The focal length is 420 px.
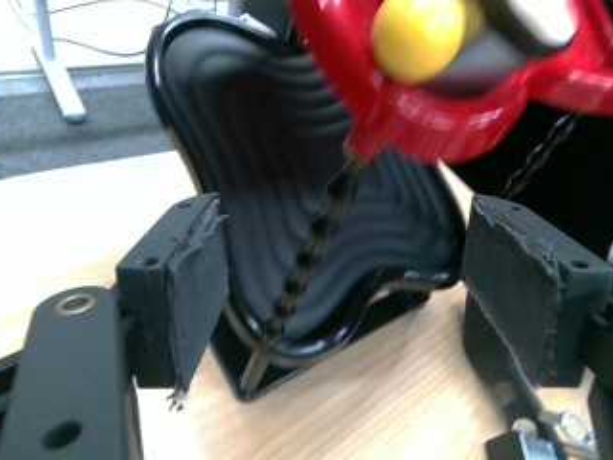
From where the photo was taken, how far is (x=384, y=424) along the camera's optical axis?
0.402 meters

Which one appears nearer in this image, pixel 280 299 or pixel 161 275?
pixel 161 275

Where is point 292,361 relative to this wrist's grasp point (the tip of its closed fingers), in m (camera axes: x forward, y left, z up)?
(0.201, 0.024, -0.096)

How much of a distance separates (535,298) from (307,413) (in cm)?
35.1

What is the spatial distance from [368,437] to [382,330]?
120 millimetres

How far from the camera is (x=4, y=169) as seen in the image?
1234 millimetres

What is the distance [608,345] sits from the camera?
68 mm

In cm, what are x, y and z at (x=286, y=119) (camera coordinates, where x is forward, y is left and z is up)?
(37.3, 1.8, 9.8)

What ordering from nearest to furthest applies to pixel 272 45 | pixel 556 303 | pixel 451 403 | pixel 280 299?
pixel 556 303 → pixel 280 299 → pixel 272 45 → pixel 451 403

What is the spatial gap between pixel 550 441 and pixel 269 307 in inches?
11.75

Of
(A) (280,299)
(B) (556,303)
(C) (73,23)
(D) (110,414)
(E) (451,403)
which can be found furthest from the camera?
(C) (73,23)

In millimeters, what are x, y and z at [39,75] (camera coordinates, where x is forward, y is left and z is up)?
(1531, 969, 560)

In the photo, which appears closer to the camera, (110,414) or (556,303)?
(110,414)

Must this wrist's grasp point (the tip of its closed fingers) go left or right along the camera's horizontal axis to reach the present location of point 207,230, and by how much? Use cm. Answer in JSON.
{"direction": "left", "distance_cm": 3.6}

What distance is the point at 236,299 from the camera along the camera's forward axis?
307mm

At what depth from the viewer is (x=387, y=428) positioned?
400mm

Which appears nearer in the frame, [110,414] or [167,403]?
[110,414]

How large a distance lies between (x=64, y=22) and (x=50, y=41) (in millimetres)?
309

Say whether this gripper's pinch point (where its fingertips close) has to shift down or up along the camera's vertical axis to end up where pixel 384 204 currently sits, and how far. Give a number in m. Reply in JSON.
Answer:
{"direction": "up", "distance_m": 0.028}

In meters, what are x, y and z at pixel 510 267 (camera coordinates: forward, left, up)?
(0.087, -0.044, -0.008)

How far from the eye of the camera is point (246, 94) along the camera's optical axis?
1.178 feet

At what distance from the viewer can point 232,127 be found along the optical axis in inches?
13.55

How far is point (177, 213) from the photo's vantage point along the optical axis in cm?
9.6

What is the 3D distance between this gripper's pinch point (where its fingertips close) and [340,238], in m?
0.272

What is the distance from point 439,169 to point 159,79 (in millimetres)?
296

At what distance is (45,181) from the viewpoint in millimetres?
475

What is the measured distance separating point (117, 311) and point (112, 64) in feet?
6.324
